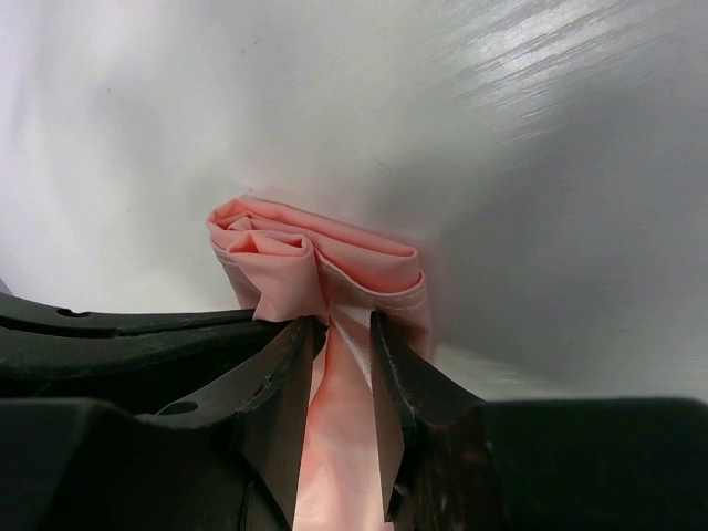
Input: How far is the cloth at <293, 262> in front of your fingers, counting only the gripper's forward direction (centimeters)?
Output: 0.9
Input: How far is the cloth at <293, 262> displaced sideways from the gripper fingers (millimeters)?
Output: left: 14
